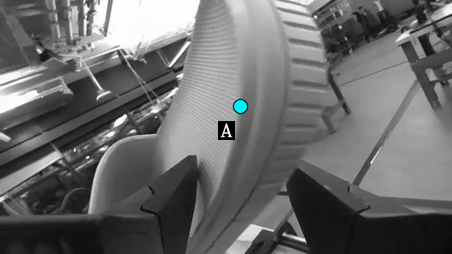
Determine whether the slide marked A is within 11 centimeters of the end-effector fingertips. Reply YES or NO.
YES
